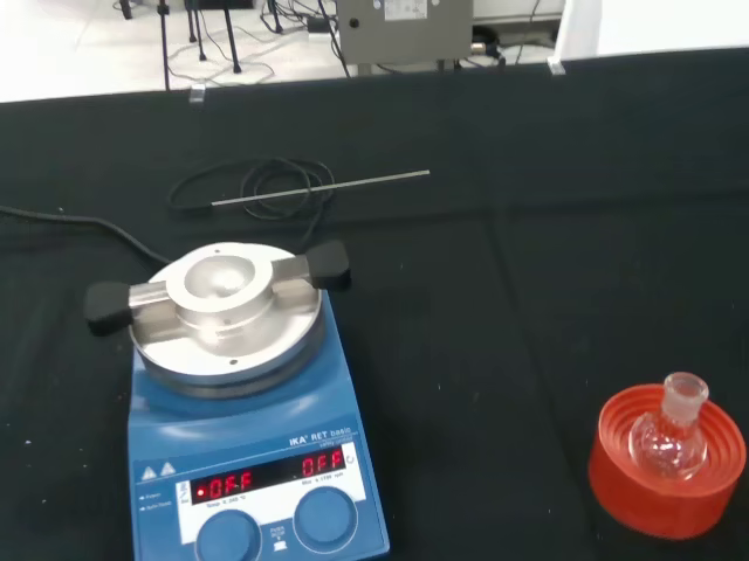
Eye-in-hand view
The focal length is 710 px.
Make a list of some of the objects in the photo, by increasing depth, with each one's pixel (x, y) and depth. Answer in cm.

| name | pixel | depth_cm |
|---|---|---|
| red flask stand | [645, 503] | 47.0 |
| clear glass flask | [668, 442] | 47.9 |
| blue hotplate stirrer | [247, 441] | 48.9 |
| gray metal box | [371, 30] | 207.7 |

